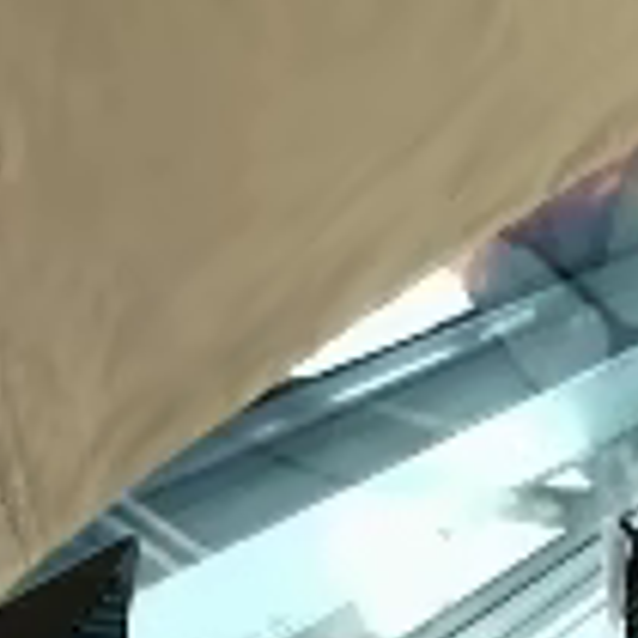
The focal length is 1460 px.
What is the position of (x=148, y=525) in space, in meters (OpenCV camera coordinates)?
(-0.040, 0.049, 0.345)

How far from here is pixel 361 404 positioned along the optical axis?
0.398 m

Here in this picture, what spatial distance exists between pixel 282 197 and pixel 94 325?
0.177ft

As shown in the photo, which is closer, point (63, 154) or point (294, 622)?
point (63, 154)

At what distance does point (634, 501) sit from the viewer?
1.872 feet

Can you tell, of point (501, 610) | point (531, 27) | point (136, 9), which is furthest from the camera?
point (501, 610)

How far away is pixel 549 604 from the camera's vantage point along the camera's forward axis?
52.9 centimetres

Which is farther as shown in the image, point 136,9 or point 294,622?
point 294,622

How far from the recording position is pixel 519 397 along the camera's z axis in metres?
0.462

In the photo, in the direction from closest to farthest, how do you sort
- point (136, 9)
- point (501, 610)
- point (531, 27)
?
point (136, 9) → point (531, 27) → point (501, 610)

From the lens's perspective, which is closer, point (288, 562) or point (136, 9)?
point (136, 9)

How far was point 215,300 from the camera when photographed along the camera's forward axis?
32.0cm

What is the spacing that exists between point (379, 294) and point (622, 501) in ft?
0.754

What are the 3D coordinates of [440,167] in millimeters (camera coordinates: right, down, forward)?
(30, -38, 366)

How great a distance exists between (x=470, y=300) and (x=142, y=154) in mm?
160

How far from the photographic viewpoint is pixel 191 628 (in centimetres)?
37.2

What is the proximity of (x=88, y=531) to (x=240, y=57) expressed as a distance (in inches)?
4.46

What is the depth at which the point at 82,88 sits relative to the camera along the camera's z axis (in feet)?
0.868

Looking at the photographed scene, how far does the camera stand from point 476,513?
46.8 cm

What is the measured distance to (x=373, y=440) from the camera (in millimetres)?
407

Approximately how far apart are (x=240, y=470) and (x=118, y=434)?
0.059 m

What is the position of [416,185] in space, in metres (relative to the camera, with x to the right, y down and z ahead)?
(0.024, -0.033, 0.361)

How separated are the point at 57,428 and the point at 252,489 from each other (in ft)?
0.273
